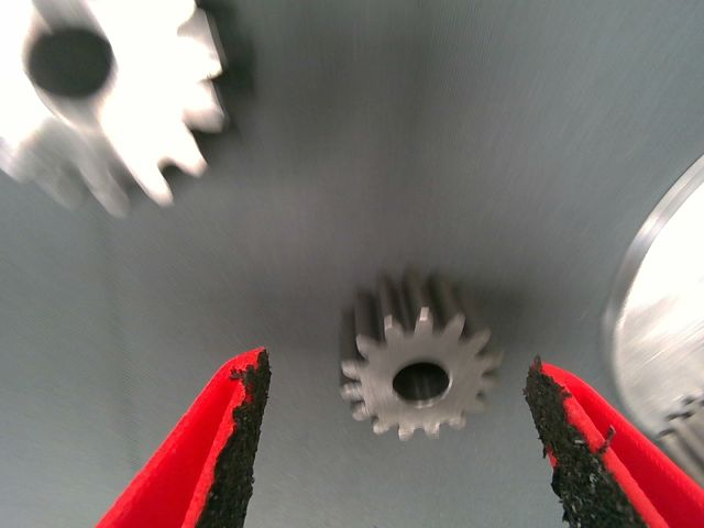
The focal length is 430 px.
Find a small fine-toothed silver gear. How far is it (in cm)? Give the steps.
Position in the image: (419, 365)
Endpoints: (417, 428), (425, 280)
Span in the image = sqrt((425 - 417)^2 + (428 - 280)^2) = 148 px
Actual span ≈ 4.2 cm
Distance from the camera = focal length * actual span / span in the image = 430 * 4.2 / 148 = 12.2 cm
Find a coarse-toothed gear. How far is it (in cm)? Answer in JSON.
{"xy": [106, 83], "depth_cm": 7.2}
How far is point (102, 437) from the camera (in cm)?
15.5
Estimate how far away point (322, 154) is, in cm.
11.0
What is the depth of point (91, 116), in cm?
7.4
